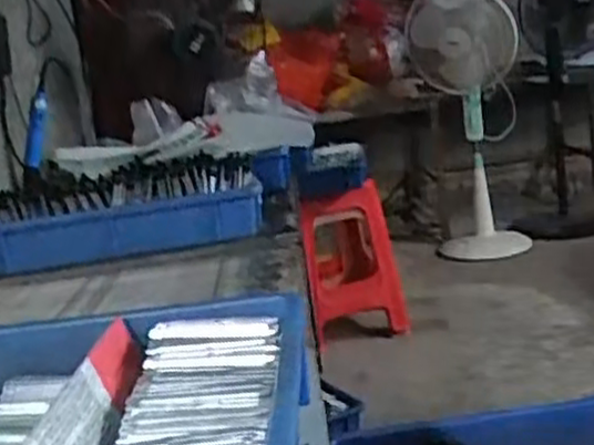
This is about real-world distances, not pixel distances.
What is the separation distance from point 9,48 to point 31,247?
0.76 meters

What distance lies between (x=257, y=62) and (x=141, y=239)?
37.57 inches

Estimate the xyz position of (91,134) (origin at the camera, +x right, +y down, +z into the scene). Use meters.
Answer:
(-0.600, -0.257, 2.393)

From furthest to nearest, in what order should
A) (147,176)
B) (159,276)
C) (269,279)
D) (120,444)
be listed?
(147,176) → (159,276) → (269,279) → (120,444)

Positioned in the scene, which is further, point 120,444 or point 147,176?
point 147,176

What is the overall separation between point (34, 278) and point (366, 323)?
1.76 m

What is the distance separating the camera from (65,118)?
6.319 ft

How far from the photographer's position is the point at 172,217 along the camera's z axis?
1197 millimetres

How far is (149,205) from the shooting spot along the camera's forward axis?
1.20 m

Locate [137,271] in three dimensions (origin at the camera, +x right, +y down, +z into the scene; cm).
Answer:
(-21.7, 6.7, 111.5)

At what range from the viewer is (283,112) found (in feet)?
5.90

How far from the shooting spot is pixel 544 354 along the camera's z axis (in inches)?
96.04

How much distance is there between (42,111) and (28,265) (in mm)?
775

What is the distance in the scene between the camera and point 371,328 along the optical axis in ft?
9.11

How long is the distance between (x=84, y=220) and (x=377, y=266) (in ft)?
5.50

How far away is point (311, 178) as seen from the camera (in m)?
2.39

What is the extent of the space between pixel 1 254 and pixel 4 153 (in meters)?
0.67

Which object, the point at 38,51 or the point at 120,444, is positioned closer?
the point at 120,444

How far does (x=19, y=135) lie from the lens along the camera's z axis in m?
1.81

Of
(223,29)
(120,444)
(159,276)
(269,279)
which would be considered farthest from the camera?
(223,29)

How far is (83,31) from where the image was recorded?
215.5cm

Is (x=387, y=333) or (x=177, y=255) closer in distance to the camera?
(x=177, y=255)

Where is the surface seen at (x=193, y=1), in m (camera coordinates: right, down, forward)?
(-0.315, -0.674, 2.486)
